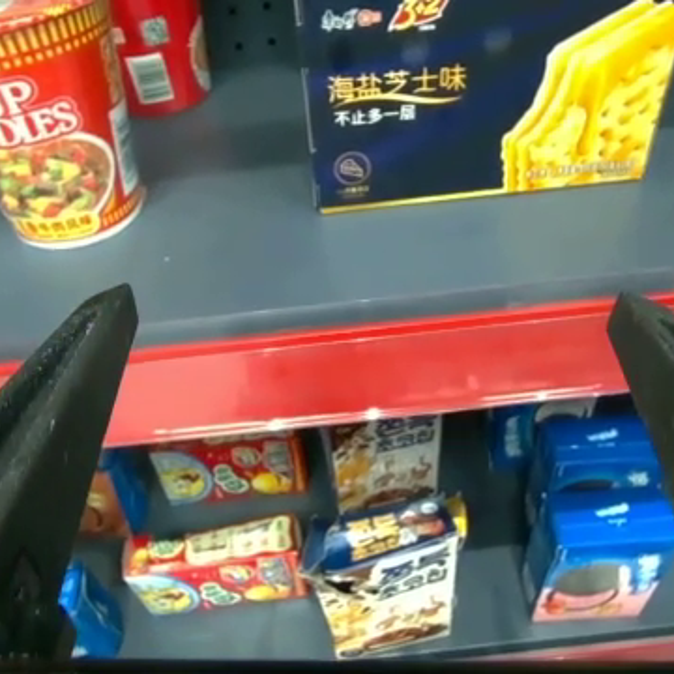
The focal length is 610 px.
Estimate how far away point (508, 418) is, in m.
0.635
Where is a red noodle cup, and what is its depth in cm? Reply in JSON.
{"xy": [14, 64], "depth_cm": 23.3}
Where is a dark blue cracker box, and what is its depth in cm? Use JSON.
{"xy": [596, 455], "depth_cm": 52.8}
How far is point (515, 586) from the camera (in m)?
0.593
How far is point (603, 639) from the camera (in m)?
0.552
